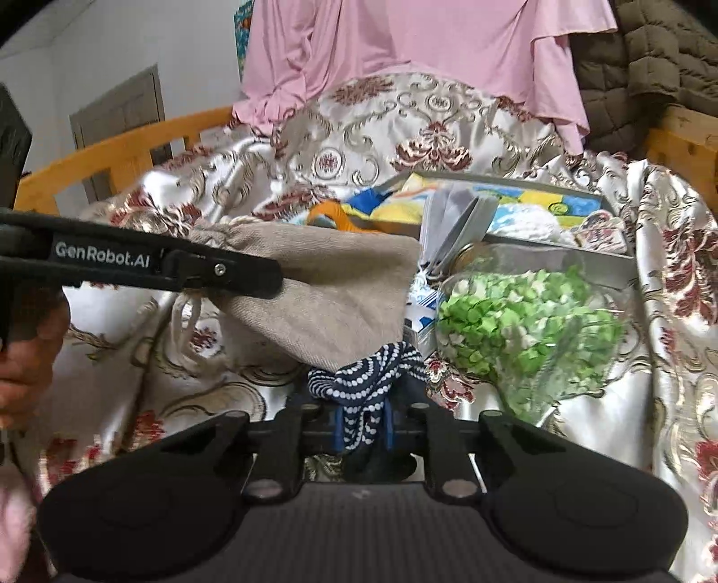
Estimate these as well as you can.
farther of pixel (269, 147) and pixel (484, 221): Pixel (269, 147).
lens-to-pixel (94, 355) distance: 19.3 cm.
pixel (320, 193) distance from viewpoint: 47.7 cm.
